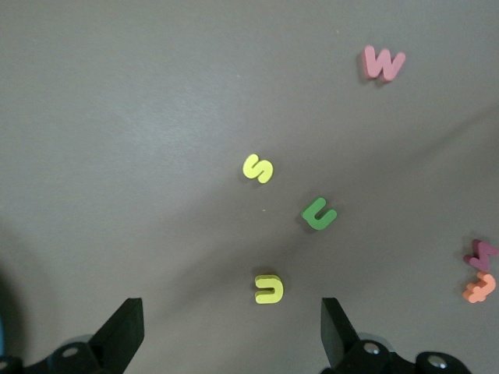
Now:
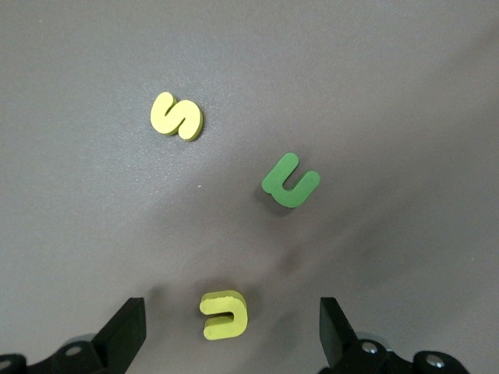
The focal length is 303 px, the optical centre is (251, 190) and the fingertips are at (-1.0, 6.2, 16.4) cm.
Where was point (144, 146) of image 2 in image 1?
[235, 184]
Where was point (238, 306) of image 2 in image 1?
[278, 284]
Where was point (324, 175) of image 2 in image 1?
[340, 213]
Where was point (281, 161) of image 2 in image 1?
[316, 202]
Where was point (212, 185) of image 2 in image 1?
[272, 210]
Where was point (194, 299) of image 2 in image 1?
[251, 278]
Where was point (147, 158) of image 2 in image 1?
[236, 191]
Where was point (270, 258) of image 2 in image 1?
[300, 257]
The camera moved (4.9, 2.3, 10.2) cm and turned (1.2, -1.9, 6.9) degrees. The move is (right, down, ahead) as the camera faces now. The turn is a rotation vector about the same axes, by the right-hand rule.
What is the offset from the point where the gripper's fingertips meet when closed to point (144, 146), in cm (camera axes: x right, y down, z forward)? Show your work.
Match in image 1: (235, 184)
Lens distortion: small
Without the rotation = (235, 184) rotated by (-1.2, 1.9, -6.9) degrees = (245, 192)
Parallax in x = 245 − 144 = 101 px
Pixels from centre = 245 − 251 = -6 px
Depth = (focal length × move right − pixels from centre × move ahead) / parallax = (303 × 4.9 − (-6) × 10.2) / 101 = (1484.7 − (-61.2)) / 101 = 1545.9 / 101 = 15.3 cm
Right of the camera = (x − centre x) × depth / focal length = (144 − 251) × 15.3 / 303 = -5.4 cm
Down from the camera = (y − centre y) × depth / focal length = (146 − 190) × 15.3 / 303 = -2.2 cm
Offset = (right, down, depth) − fingertips = (-5.4, -2.2, 15.3) − (-1.0, 6.2, 16.4) = (-4.4, -8.4, -1.1) cm
Between the fingers? no
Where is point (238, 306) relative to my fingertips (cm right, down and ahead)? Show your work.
Match in image 1: (278, 284)
Lens distortion: small
Without the rotation = (278, 284) rotated by (-1.2, 1.9, -6.9) degrees = (300, 287)
Parallax in x = 300 − 238 = 62 px
Pixels from centre = 300 − 251 = 49 px
Depth = (focal length × move right − pixels from centre × move ahead) / parallax = (303 × 4.9 − 49 × 10.2) / 62 = (1484.7 − 499.8) / 62 = 984.9 / 62 = 15.9 cm
Right of the camera = (x − centre x) × depth / focal length = (238 − 251) × 15.9 / 303 = -0.7 cm
Down from the camera = (y − centre y) × depth / focal length = (306 − 190) × 15.9 / 303 = 6.1 cm
Offset = (right, down, depth) − fingertips = (-0.7, 6.1, 15.9) − (-1.0, 6.2, 16.4) = (0.3, -0.1, -0.5) cm
Between the fingers? yes
